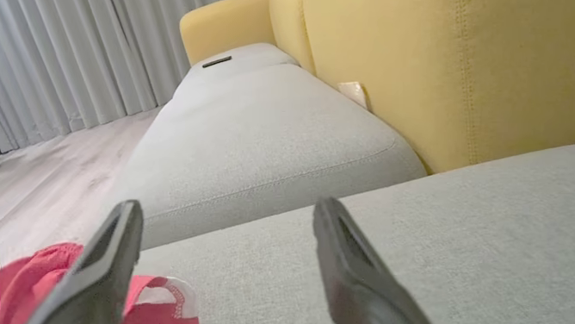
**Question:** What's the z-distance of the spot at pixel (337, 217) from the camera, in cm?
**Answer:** 10.1 centimetres

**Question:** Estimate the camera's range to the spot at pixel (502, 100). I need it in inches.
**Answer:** 23.5 inches

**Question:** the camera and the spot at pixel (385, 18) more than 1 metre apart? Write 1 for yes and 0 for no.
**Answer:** 0

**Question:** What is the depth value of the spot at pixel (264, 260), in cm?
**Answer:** 36.9 centimetres

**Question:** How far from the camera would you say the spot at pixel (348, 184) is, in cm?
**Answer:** 66.3 centimetres

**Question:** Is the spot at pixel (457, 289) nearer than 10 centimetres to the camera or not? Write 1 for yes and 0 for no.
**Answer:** 0

